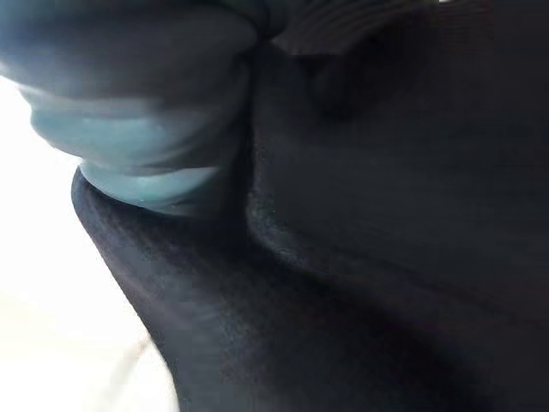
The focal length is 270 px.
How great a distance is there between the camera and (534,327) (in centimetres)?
3.7

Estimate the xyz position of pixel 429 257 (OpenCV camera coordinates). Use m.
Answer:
(0.027, 0.006, 0.044)

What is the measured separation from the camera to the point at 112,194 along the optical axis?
6.1 centimetres

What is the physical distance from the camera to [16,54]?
0.038 m

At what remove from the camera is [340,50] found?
0.067m

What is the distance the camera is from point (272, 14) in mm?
62

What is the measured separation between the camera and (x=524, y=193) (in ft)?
0.128

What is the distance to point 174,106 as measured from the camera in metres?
0.046

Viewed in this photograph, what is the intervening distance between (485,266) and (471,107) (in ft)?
0.083

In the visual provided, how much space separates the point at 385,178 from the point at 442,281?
0.73 inches

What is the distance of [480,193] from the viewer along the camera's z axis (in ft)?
0.136

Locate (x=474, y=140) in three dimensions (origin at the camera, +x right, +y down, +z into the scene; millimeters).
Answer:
(33, -12, 43)

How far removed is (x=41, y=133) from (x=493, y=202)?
0.080 meters

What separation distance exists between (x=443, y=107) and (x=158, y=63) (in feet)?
0.152

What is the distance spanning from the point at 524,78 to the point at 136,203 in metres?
0.074

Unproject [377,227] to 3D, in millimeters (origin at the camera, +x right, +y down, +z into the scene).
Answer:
(20, 2, 47)

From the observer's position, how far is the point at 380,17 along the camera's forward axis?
7.5 cm
